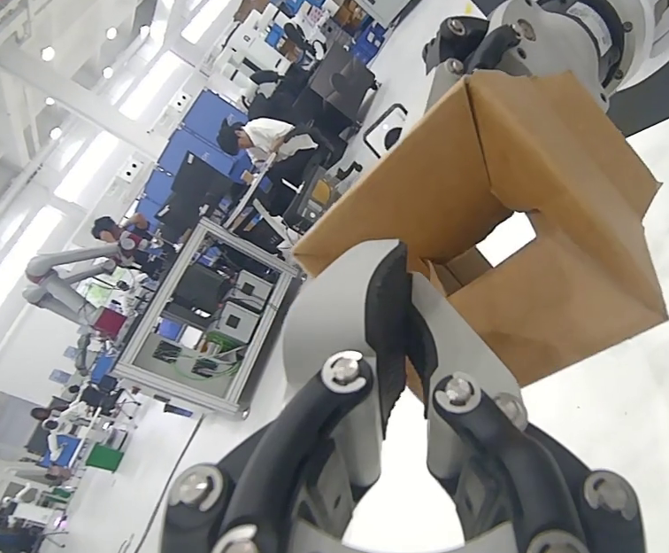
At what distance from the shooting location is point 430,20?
3992 millimetres

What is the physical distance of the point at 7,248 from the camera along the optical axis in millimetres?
7540

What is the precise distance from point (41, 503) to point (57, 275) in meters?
6.726

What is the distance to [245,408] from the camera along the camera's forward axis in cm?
305.0

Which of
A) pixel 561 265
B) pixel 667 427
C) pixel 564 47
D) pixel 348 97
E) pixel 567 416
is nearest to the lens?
pixel 561 265

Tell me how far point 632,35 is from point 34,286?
12.288ft

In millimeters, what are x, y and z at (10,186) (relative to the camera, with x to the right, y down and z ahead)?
(-5358, -1484, 7580)

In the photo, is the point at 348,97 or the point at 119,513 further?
the point at 119,513

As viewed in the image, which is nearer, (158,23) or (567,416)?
(567,416)

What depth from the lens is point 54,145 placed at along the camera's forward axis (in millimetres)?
7715

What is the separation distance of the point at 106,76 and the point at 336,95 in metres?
5.737

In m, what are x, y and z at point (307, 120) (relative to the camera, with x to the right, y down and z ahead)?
(-0.253, -1.478, 4.081)

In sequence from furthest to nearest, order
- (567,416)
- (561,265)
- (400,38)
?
(400,38) → (567,416) → (561,265)

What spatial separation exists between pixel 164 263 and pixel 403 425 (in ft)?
10.553

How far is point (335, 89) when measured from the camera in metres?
4.100

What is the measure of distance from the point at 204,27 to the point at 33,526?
896.6cm

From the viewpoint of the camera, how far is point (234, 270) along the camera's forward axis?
3778 mm

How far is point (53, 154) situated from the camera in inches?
304.43

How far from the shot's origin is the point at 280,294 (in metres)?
3.222

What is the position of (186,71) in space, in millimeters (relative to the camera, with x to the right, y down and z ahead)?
(-2632, -3645, 7889)

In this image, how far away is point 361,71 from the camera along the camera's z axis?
13.925 feet

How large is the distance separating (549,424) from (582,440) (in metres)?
0.039

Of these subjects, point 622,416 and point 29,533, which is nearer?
point 622,416
